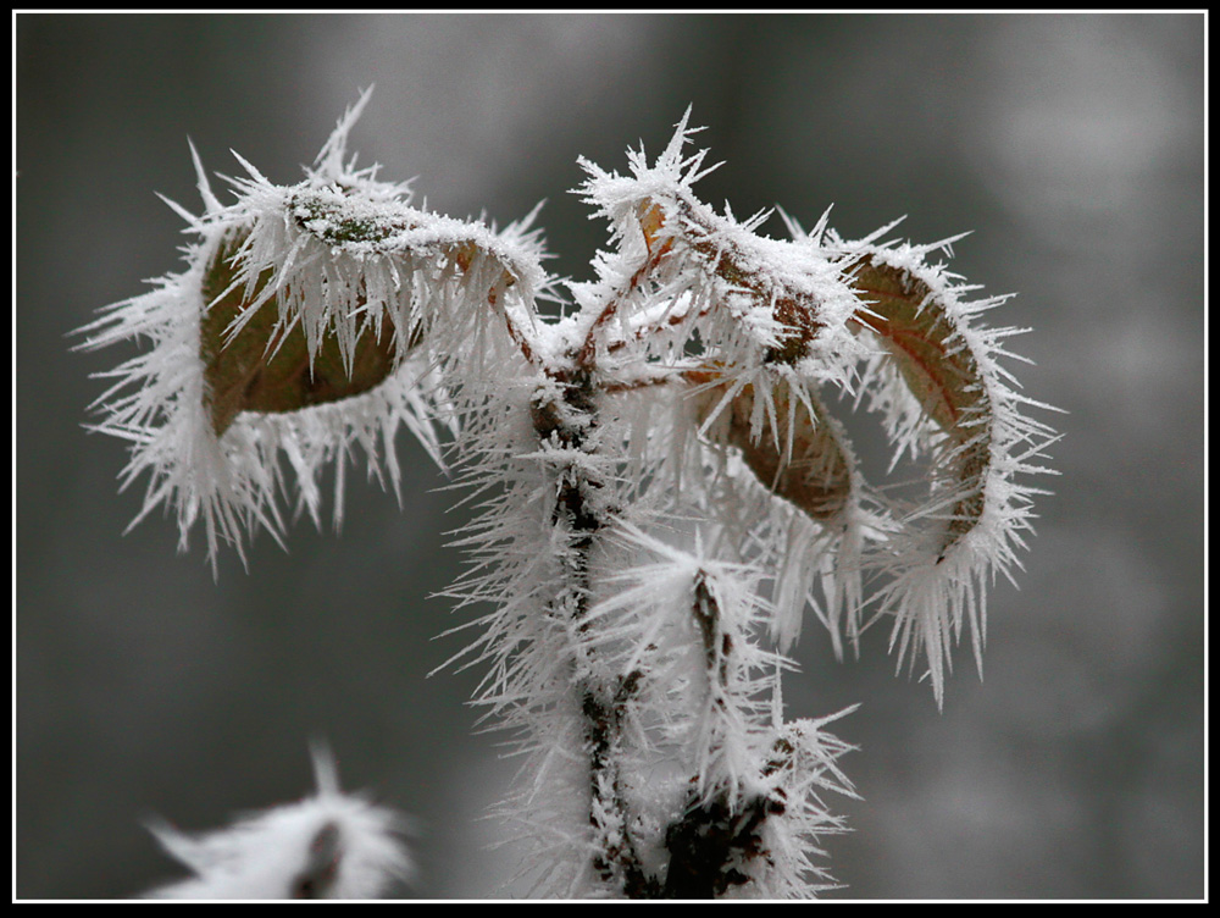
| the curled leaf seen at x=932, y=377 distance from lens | 0.128 m |
